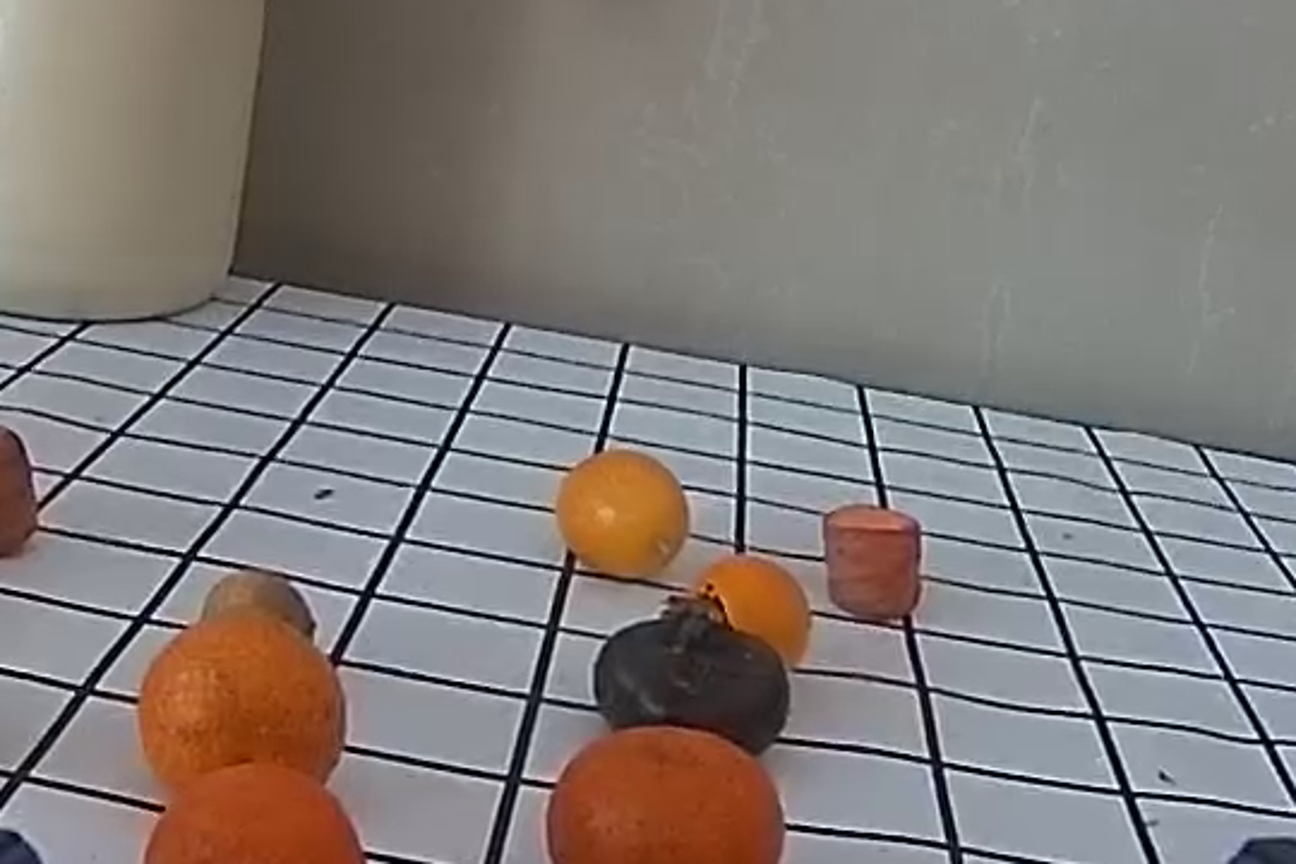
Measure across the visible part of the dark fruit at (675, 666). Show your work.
Real span ≈ 4.3 cm
Endpoints: (598, 651), (791, 689)
Span in pixels = √((791 − 598)² + (689 − 651)²) = 197 px
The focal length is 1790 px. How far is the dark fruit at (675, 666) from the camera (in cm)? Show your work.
Distance from the camera = focal length × real span ÷ span in pixels = 1790 × 4.3 ÷ 197 = 39.1 cm
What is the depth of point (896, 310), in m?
0.734
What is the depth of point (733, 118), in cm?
71.7
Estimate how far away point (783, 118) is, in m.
0.716
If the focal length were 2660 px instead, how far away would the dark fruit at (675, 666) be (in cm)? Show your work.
Distance from the camera = focal length × real span ÷ span in pixels = 2660 × 4.3 ÷ 197 = 58.1 cm
